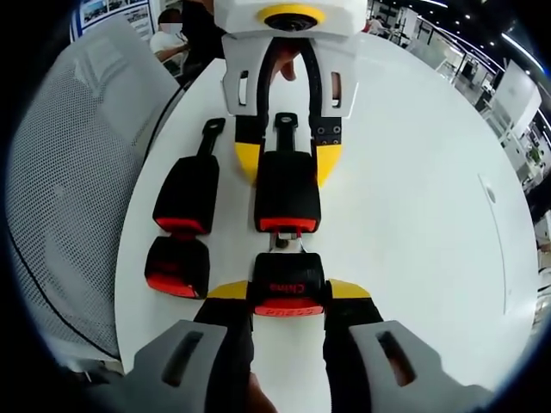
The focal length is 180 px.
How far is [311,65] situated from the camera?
0.099 m

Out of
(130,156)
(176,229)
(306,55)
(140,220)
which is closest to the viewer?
(306,55)

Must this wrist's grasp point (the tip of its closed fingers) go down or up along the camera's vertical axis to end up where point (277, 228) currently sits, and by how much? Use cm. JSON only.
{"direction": "up", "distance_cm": 4.5}

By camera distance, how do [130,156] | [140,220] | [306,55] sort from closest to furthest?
[306,55] < [140,220] < [130,156]

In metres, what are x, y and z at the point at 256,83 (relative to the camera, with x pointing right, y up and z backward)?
(-0.018, 0.086, -0.105)

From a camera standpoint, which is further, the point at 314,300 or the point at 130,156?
the point at 130,156

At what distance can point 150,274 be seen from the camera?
104 mm

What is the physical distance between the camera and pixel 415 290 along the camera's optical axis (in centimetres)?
13.3

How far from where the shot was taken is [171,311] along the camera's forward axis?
11.9 cm

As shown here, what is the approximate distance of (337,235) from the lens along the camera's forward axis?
15.9 centimetres

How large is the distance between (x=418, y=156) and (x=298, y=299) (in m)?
0.268

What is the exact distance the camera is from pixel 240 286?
9.9cm

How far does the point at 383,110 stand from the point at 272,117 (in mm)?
204

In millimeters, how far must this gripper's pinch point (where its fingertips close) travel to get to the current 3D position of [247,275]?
35

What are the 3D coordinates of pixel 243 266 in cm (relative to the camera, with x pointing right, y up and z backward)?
(-3.2, -5.0, -14.3)

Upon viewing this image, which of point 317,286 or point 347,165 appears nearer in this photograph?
point 317,286

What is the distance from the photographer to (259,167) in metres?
0.151

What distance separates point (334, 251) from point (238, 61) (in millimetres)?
169

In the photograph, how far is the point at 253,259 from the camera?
0.480 feet

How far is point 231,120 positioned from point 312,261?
0.205 m

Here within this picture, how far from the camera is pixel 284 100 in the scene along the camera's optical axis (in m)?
0.241

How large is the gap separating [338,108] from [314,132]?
2.7 cm

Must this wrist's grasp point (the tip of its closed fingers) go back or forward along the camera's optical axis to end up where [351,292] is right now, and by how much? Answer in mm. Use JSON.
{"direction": "back", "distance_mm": 36}

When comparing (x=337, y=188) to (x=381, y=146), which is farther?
(x=381, y=146)

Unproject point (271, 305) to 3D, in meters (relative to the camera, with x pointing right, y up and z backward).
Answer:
(-0.007, -0.067, -0.109)

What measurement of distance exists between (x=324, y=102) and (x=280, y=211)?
86 millimetres

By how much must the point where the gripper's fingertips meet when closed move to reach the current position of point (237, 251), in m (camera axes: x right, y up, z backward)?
(-0.042, 0.023, -0.023)
